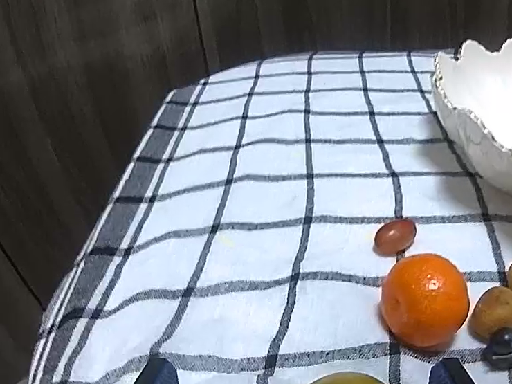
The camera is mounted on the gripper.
Q: narrower than 2 cm, the orange @ 425,293? Reply YES or NO.
A: NO
Q: which one is more distant the orange @ 425,293 or the checked cloth
A: checked cloth
